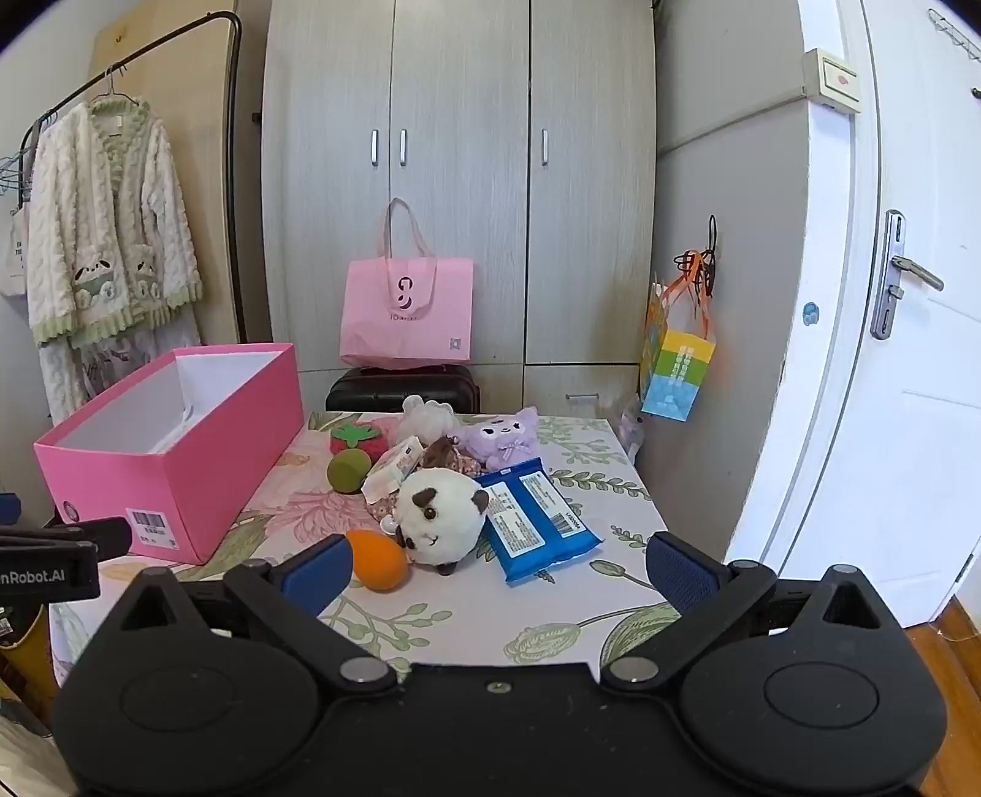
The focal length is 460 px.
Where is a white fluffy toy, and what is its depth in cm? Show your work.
Position in the image: (425, 414)
Edge pixels: (402, 418), (456, 432)
Span in the image = sqrt((456 - 402)**2 + (432 - 418)**2) = 56 px
Real span ~ 6.5 cm
Depth = focal length * real span / span in the image = 460 * 6.5 / 56 = 53.4 cm
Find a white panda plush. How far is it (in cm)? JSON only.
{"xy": [439, 512], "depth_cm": 31.4}
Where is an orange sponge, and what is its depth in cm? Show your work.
Position in the image: (377, 558)
Edge pixels: (373, 530), (386, 593)
Span in the image = sqrt((386 - 373)**2 + (593 - 530)**2) = 64 px
Real span ~ 4.7 cm
Depth = focal length * real span / span in the image = 460 * 4.7 / 64 = 33.8 cm
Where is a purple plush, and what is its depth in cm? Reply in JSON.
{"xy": [503, 439], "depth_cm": 47.2}
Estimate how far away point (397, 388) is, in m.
1.041
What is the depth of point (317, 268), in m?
1.072
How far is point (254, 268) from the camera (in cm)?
123.8
